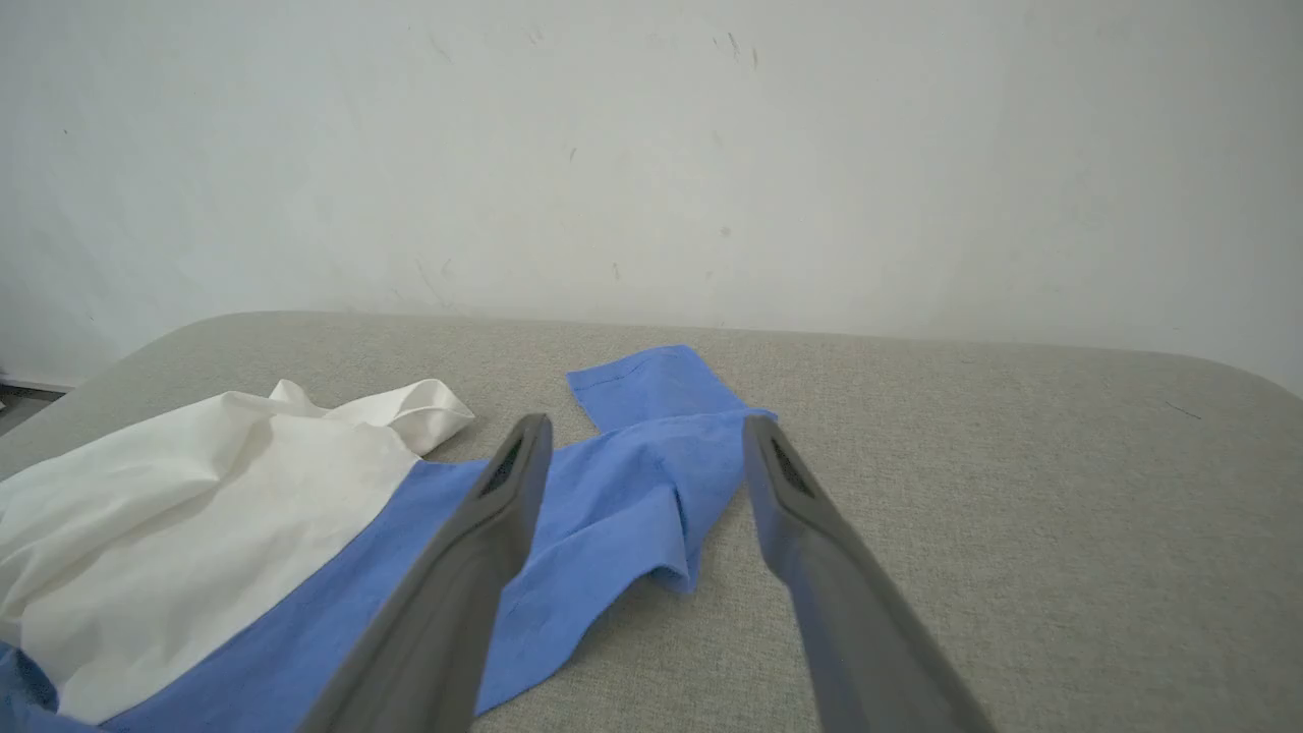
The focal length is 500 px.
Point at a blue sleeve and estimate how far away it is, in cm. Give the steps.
Position in the image: (643, 381)
Opposite edges: (576, 399), (716, 375)
Size in pixels = √((716 - 576)² + (399 - 375)²) = 142 px
Actual size ≈ 10.1 cm
Depth = focal length × actual size / size in pixels = 500 × 10.1 / 142 = 35.6 cm
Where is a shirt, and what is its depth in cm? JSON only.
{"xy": [234, 510], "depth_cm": 25.1}
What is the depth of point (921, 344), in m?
0.405
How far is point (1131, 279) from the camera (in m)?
0.451
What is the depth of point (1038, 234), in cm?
45.0
